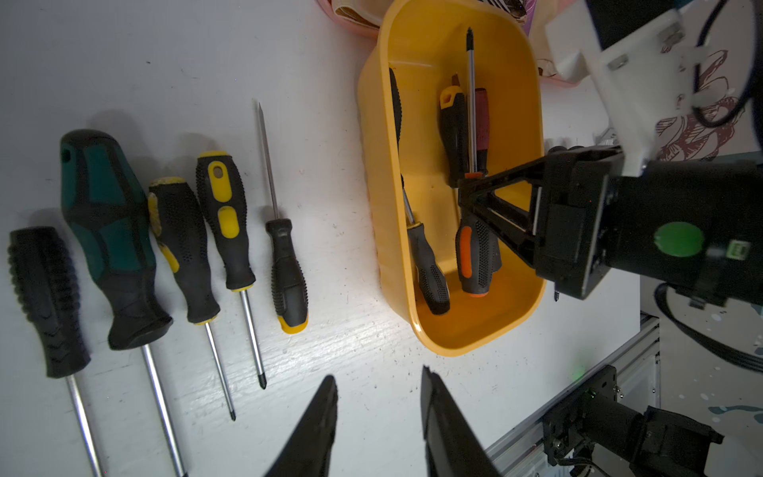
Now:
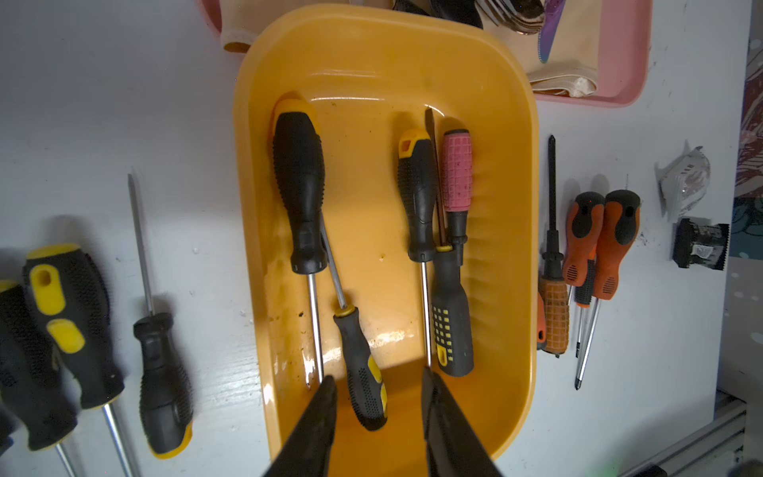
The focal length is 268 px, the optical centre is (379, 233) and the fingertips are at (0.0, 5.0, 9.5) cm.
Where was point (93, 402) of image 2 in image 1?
[241, 284]
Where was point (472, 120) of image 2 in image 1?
[487, 81]
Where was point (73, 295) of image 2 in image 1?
[235, 189]
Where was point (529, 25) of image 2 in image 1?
[518, 21]
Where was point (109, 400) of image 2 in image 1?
[249, 285]
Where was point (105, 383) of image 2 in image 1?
[248, 269]
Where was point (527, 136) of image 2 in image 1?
[533, 87]
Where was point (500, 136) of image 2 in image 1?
[511, 92]
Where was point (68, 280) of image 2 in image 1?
[232, 176]
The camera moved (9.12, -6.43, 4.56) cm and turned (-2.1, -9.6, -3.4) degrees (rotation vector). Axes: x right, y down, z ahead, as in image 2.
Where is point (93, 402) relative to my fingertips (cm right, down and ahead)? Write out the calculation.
Match in image 1: (241, 284)
Lens distortion: small
Corrected for the turn = (241, 284) rotated by (2.1, 9.6, 3.4) degrees = (292, 264)
Shift in x = 292 - 93 = 199 px
Pixels from centre = 292 - 379 = -87 px
Depth = (focal length * move right - pixels from centre * move ahead) / shift = (268 * 9.12 - (-87) * 4.56) / 199 = (2444.16 - (-396.72)) / 199 = 2840.88 / 199 = 14.3 cm
Right of the camera: about -15.3 cm
Down from the camera: about 8.5 cm
From the fingertips = (right, down, depth) - fingertips = (-15.3, 8.5, 14.3) - (0.0, 5.0, 9.5) = (-15.3, 3.5, 4.8) cm
Would the fingertips close on that exact spot? no
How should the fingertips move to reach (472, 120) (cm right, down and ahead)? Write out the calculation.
Match in image 1: (487, 81)
Lens distortion: small
Corrected for the turn = (487, 81) rotated by (2.1, 9.6, 3.4) degrees = (557, 62)
Shift in x = 557 - 472 = 85 px
Pixels from centre = 557 - 379 = 178 px
Depth = (focal length * move right - pixels from centre * move ahead) / shift = (268 * 9.12 - 178 * 4.56) / 85 = (2444.16 - 811.68) / 85 = 1632.48 / 85 = 19.2 cm
Right of the camera: about 6.7 cm
Down from the camera: about -7.6 cm
From the fingertips = (right, down, depth) - fingertips = (6.7, -7.6, 19.2) - (0.0, 5.0, 9.5) = (6.7, -12.6, 9.7) cm
Would the fingertips close on that exact spot? no
